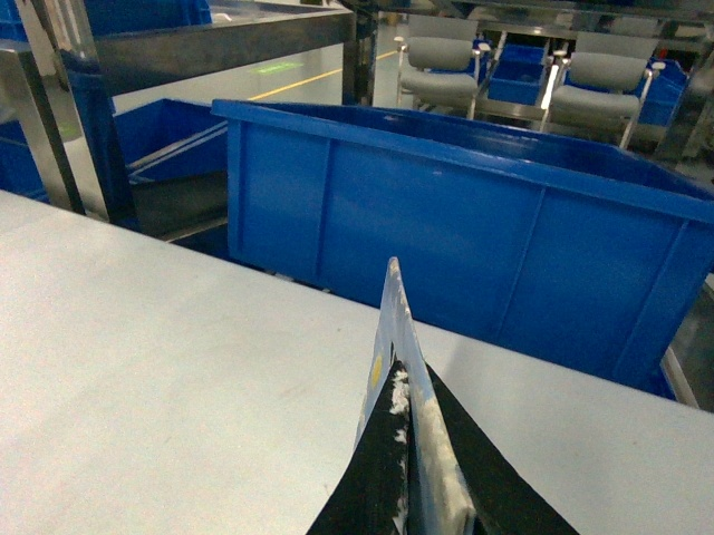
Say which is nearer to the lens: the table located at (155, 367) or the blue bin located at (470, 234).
the table

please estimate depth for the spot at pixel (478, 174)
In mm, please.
370 millimeters

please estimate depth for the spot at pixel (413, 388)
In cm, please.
8.8 centimeters

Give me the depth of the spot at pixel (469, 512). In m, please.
0.063 meters

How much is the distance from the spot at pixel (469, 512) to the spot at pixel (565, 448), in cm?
25.5 centimeters

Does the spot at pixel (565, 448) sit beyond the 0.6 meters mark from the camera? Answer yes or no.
no

